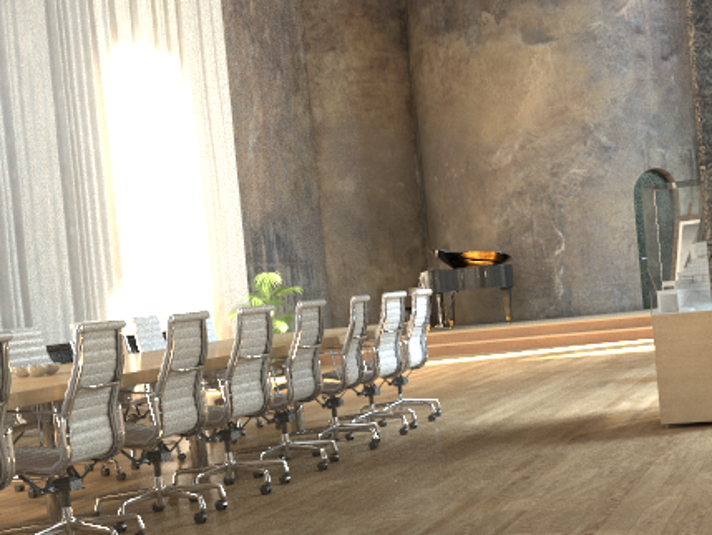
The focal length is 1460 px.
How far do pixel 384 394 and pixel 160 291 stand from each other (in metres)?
4.95

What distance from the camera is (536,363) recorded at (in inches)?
694

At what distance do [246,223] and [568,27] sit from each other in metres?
6.26

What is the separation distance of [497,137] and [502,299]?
2.68 metres

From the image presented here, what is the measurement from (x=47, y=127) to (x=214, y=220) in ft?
14.7

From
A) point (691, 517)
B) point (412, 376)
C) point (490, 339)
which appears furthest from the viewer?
point (490, 339)

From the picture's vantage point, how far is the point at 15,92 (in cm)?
1580

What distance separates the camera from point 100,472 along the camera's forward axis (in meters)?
9.53

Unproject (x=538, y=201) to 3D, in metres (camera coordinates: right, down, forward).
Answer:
(2.98, -1.06, 23.92)

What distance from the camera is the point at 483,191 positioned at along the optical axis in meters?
24.4

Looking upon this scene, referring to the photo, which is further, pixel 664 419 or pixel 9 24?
pixel 9 24

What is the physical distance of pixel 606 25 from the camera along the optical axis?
2385 cm

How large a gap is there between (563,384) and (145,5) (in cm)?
842

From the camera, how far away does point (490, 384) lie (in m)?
14.7

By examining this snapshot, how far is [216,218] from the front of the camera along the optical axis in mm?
20521

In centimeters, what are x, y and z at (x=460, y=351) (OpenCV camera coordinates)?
(156, 126, 2178)

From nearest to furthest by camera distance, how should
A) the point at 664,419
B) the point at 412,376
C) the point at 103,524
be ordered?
the point at 103,524, the point at 664,419, the point at 412,376

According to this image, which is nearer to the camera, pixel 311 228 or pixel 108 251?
pixel 108 251

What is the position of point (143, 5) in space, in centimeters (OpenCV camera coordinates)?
(-275, -337, 1904)

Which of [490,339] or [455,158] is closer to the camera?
[490,339]

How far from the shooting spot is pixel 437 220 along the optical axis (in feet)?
83.6

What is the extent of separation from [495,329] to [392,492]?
47.9 ft

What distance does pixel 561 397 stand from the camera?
12267 mm
